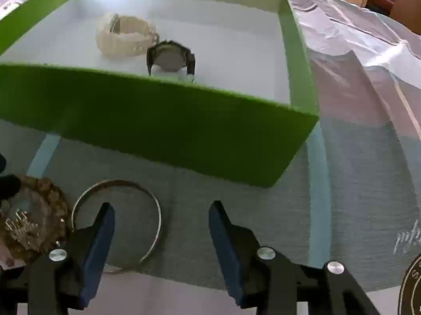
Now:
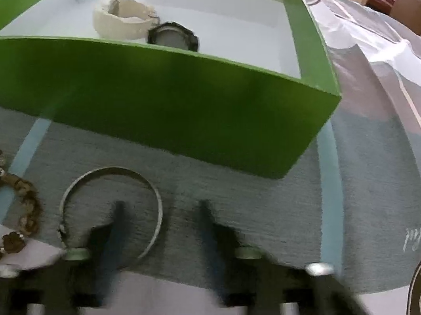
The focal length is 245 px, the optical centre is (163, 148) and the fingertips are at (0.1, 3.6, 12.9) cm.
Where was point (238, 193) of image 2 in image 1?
[231, 202]
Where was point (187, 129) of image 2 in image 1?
[184, 146]
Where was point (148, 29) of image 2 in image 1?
[148, 46]
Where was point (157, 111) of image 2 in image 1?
[156, 131]
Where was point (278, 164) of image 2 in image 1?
[267, 175]
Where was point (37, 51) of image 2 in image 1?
[45, 76]
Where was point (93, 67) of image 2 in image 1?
[97, 94]
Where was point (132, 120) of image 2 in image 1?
[134, 138]
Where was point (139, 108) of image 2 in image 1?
[140, 128]
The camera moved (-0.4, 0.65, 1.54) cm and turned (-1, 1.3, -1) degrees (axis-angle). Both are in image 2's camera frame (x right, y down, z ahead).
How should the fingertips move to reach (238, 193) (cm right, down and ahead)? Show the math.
Same point in image 1: (231, 202)
Lens distortion: small
Corrected for the turn = (231, 202) rotated by (1, -1.3, 1) degrees = (224, 198)
Parallax in x = 224 − 238 = -14 px
Pixels from centre = 224 − 163 = 61 px
Depth = (focal length × move right − pixels from centre × move ahead) / parallax = (245 × (-0.4) − 61 × 1.54) / (-14) = (-98 − 93.94) / (-14) = -191.94 / (-14) = 13.7 cm
Right of the camera ≈ 4.4 cm
Down from the camera ≈ 2.7 cm
Offset = (right, down, depth) − fingertips = (4.4, 2.7, 13.7) − (0.1, 3.6, 12.9) = (4.3, -0.9, 0.8) cm
If I closed now, would that point be between the fingertips? maybe
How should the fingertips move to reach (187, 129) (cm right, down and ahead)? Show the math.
Same point in image 1: (184, 146)
Lens distortion: small
Corrected for the turn = (184, 146) rotated by (1, -1.3, 1) degrees = (178, 142)
Parallax in y = 142 − 129 = 13 px
Pixels from centre = 142 − 148 = -6 px
Depth = (focal length × move down − pixels from centre × move ahead) / parallax = (245 × 0.65 − (-6) × 1.54) / 13 = (159.25 − (-9.24)) / 13 = 168.49 / 13 = 13.0 cm
Right of the camera = (x − centre x) × depth / focal length = (187 − 163) × 13.0 / 245 = 1.3 cm
Down from the camera = (y − centre y) × depth / focal length = (129 − 148) × 13.0 / 245 = -1.0 cm
Offset = (right, down, depth) − fingertips = (1.3, -1.0, 13.0) − (0.1, 3.6, 12.9) = (1.2, -4.6, 0.1) cm
If I closed now, would that point be between the fingertips? no
